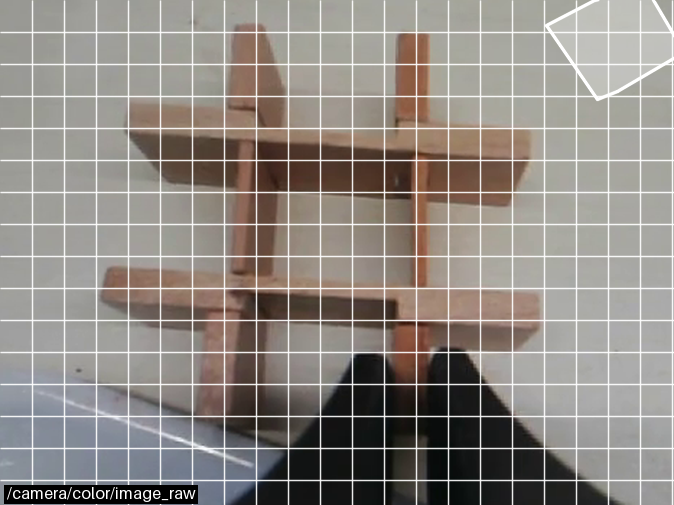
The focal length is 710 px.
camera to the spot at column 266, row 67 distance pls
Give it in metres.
The depth is 0.136 m.
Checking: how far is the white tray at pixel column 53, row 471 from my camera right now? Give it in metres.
Roughly 0.141 m from the viewpoint.
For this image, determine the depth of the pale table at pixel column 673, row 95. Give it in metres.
Looks like 0.161 m.
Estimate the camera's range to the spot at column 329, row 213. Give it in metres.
Roughly 0.153 m from the viewpoint.
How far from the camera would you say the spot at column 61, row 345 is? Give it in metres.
Roughly 0.151 m.
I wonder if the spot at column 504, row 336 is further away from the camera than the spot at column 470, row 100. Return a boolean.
False
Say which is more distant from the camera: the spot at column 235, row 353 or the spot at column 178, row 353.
the spot at column 178, row 353
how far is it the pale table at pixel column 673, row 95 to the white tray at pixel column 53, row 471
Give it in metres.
My estimate is 0.154 m.
